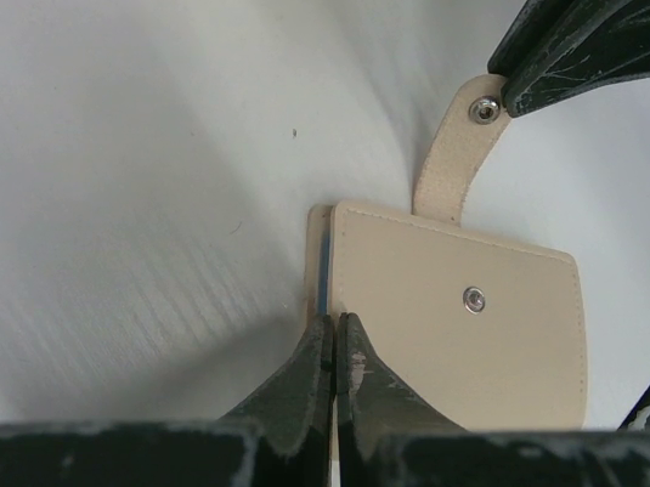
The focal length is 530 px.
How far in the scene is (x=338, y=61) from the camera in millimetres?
182

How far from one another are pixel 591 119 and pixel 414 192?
0.392 feet

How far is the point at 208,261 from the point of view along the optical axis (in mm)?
149

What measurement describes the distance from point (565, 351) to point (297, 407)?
0.471ft

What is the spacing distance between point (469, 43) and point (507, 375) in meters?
0.133

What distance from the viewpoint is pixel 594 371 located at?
21.9cm

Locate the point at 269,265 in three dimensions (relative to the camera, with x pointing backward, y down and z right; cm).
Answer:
(-15.7, 0.7, -1.6)

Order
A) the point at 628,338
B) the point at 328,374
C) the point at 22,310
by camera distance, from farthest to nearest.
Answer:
the point at 628,338 > the point at 22,310 > the point at 328,374

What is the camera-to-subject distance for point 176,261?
0.145 m

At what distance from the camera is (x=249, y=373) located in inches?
5.86

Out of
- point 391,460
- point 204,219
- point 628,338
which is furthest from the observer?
point 628,338

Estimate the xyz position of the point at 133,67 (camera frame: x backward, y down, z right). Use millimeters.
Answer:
(-148, -49, -53)

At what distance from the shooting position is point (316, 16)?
7.11 inches

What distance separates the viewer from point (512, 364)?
0.582 ft

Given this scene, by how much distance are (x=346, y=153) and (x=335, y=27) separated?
45mm

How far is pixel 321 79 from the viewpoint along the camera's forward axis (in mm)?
177

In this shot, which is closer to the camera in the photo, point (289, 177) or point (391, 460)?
point (391, 460)

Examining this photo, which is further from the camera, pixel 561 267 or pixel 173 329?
pixel 561 267

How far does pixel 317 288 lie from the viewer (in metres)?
0.163

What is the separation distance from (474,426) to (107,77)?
0.496ft

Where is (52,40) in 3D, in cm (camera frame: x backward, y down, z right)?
(-14.0, -5.3, -7.0)

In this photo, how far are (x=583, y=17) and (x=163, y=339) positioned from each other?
0.450 feet

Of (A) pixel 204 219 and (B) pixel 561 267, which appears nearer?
(A) pixel 204 219
